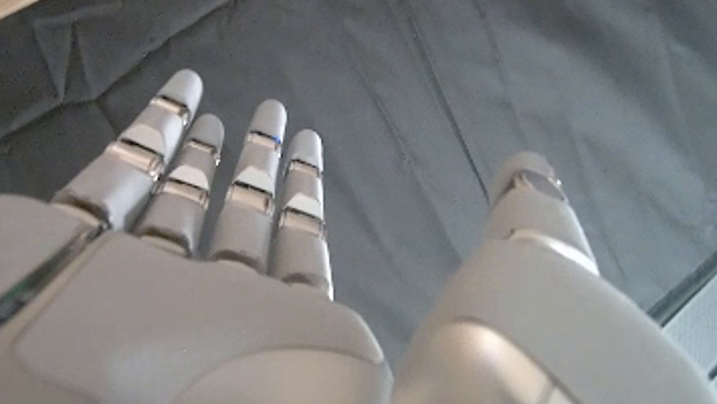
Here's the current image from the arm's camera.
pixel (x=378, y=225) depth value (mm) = 635
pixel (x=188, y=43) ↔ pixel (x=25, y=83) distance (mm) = 177
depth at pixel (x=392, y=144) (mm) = 619
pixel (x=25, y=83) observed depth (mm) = 421
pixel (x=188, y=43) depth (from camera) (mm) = 482
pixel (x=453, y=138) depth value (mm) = 657
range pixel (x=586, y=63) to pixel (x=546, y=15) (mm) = 104
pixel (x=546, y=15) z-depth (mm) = 684
